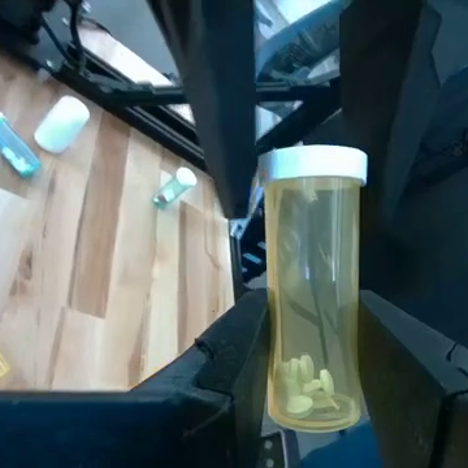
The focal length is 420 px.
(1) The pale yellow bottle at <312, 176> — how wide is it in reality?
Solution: The physical width of the pale yellow bottle at <312, 176> comes out to 2.1 centimeters.
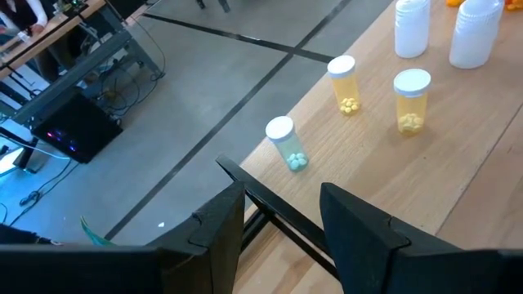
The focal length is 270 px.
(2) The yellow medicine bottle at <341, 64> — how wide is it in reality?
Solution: The physical width of the yellow medicine bottle at <341, 64> comes out to 2.4 centimeters.
